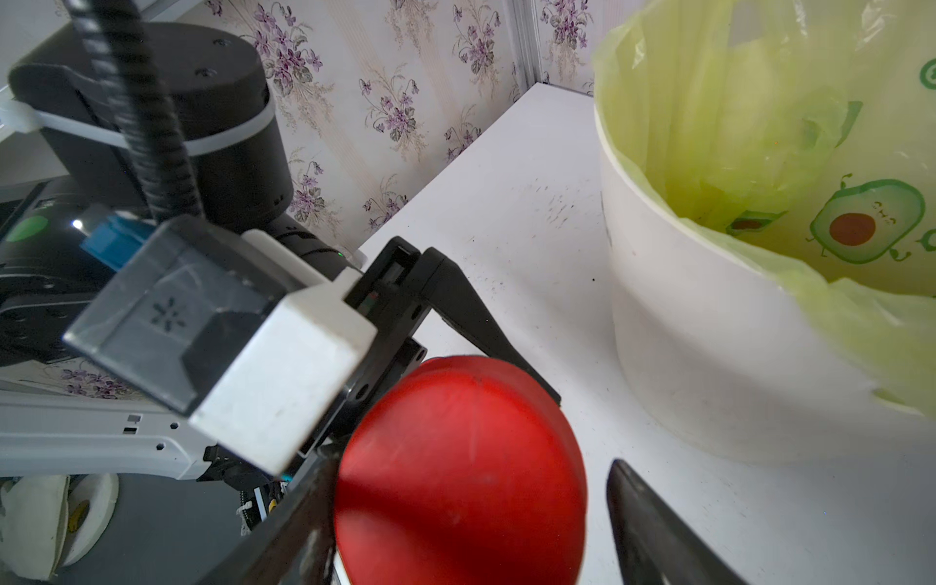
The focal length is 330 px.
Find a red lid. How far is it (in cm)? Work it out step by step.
Position in the image: (459, 496)
Endpoints: (340, 470), (584, 470)
Apparent span = 584 - 340 = 244 px
Real span ~ 6.3 cm
Distance from the camera = focal length * real span / apparent span = 330 * 6.3 / 244 = 8.5 cm
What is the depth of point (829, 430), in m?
0.152
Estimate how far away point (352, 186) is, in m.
0.647
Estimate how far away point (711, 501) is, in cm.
30.8
